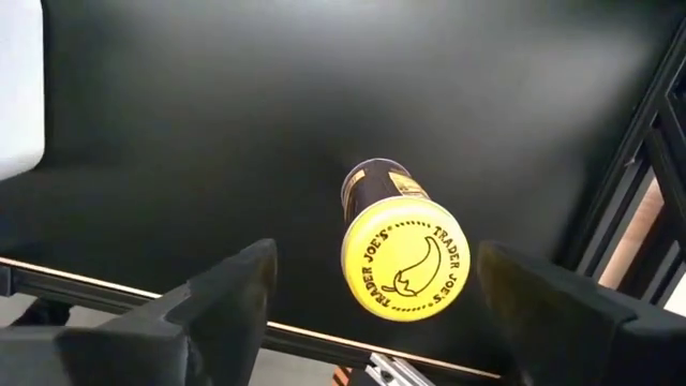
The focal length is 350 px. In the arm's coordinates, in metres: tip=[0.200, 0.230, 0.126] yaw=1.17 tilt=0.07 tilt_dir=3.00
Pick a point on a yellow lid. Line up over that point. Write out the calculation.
Yellow lid: pixel (405, 247)
Spot straight below the gripper: (375, 225)
Error right in the image ~ 0.012 m
Error up in the image ~ -0.008 m
Image right, in the arm's axes = (cos(yaw), sin(yaw)) = (cos(1.17), sin(1.17)) = (0.390, 0.921)
Image up, in the arm's axes = (-sin(yaw), cos(yaw)) = (-0.921, 0.390)
Move = error right * image right + error up * image up = 0.012 * (0.390, 0.921) + (-0.008) * (-0.921, 0.390) = (0.012, 0.008) m
Goal = tip + move = (0.200, 0.230) + (0.012, 0.008) = (0.212, 0.238) m
Distance to move = sqrt(0.012**2 + 0.008**2) = 0.014 m
Already lined up (within 0.02 m)? 0.014 < 0.02, so yes
